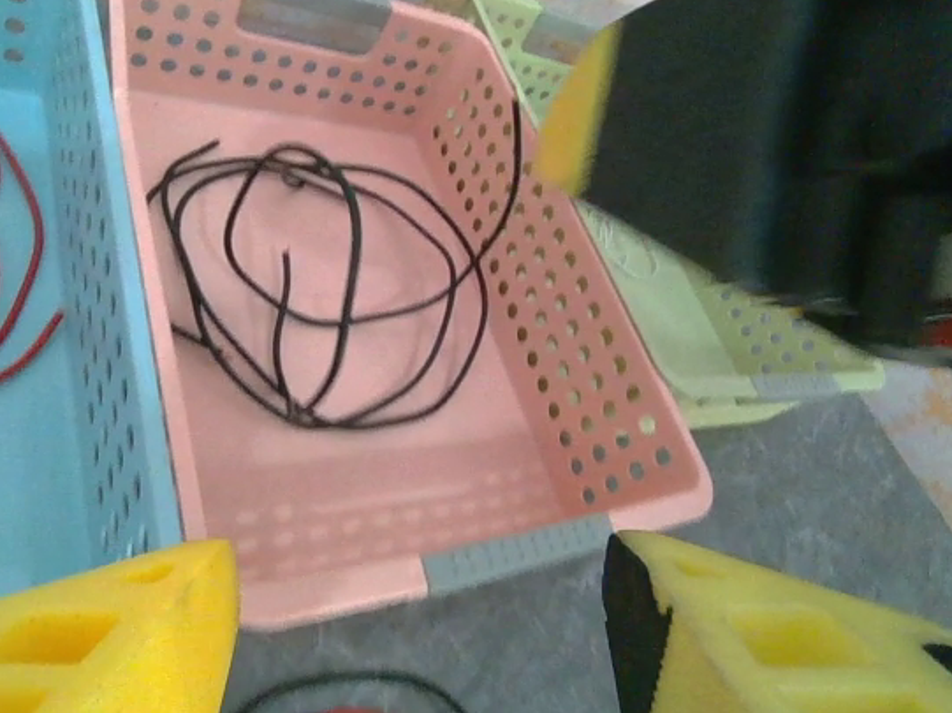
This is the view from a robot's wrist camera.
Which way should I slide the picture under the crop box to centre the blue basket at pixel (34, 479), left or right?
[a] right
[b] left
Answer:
a
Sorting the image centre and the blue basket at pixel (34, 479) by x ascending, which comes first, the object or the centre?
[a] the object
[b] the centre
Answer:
a
